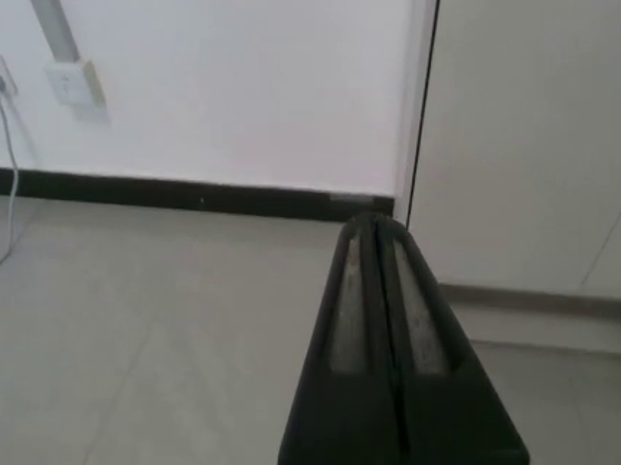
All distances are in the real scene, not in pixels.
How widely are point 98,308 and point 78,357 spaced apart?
0.266 ft

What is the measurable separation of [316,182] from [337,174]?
39mm

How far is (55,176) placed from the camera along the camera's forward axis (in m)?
0.84

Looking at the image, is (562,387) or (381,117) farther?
(381,117)

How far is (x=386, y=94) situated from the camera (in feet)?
2.17

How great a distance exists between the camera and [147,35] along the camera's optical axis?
65.9 centimetres

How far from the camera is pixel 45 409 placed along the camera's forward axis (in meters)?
0.58

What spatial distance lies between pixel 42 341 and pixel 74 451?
0.18 metres

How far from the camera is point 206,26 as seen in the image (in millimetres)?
639

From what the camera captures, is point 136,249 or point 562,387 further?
point 136,249

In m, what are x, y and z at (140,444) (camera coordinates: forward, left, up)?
(0.542, 0.195, -0.243)

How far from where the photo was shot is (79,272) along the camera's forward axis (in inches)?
29.27

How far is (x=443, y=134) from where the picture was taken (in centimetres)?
42.5

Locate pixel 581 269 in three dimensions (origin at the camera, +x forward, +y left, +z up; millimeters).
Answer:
(514, -304, -42)

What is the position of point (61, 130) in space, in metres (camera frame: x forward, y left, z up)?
(0.781, 0.399, 0.163)

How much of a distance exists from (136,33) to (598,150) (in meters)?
0.59

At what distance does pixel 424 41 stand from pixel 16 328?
2.130 ft

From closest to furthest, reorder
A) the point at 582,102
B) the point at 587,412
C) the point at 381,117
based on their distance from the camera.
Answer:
the point at 582,102 → the point at 587,412 → the point at 381,117

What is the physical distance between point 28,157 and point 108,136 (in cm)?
16.6

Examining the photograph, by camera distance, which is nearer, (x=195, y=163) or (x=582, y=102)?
(x=582, y=102)

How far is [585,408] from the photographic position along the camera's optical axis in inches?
21.38

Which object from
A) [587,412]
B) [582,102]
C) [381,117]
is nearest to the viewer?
[582,102]

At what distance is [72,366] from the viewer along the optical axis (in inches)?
24.57
